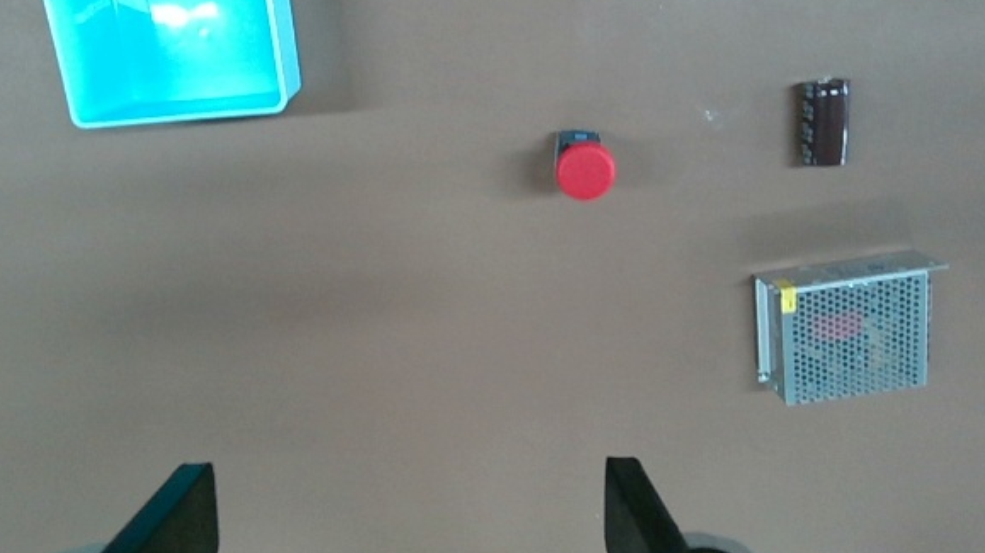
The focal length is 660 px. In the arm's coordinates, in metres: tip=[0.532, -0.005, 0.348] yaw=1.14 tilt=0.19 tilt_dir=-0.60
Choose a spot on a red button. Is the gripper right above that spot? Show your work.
Red button: pixel (584, 164)
Going straight down, the gripper lands at: (457, 179)
Gap right in the picture: about 0.086 m
Gap up in the picture: about 0.024 m
Picture right, in the arm's axes = (cos(yaw), sin(yaw)) = (cos(1.14), sin(1.14)) = (0.418, 0.909)
Picture up, in the arm's axes = (-sin(yaw), cos(yaw)) = (-0.909, 0.418)
Move = gap right * picture right + gap up * picture up = 0.086 * (0.418, 0.909) + 0.024 * (-0.909, 0.418) = (0.014, 0.088) m
Target = tip + move = (0.532, -0.005) + (0.014, 0.088) = (0.546, 0.083) m
Length of the move = sqrt(0.014^2 + 0.088^2) = 0.089 m
Lined up (within 0.02 m)? 0.089 >= 0.02, so no
